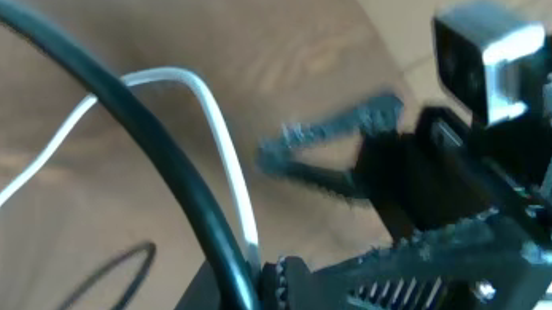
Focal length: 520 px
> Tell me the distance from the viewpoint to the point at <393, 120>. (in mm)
Around 266 millimetres
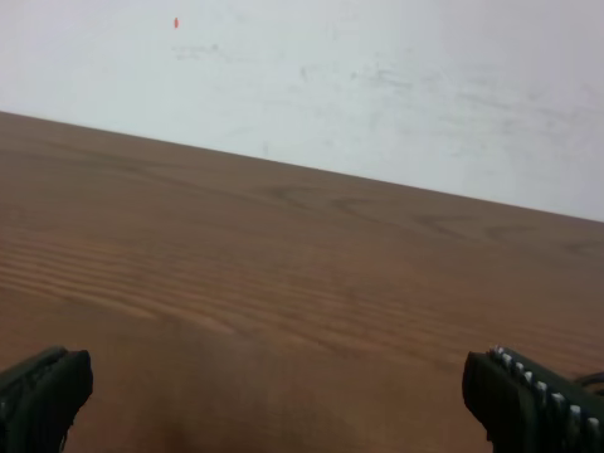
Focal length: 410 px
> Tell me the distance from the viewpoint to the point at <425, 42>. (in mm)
Around 520 millimetres
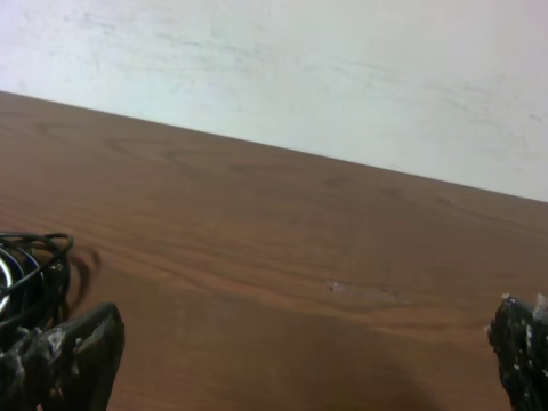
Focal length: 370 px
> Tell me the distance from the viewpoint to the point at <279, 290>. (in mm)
Around 343 millimetres
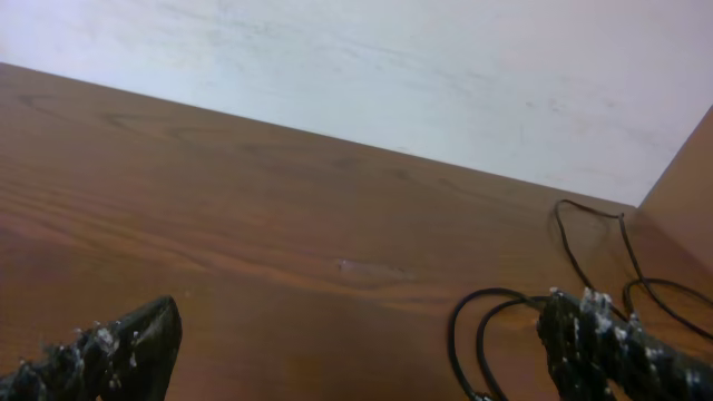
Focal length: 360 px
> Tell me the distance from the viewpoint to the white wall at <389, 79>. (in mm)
Around 562 millimetres
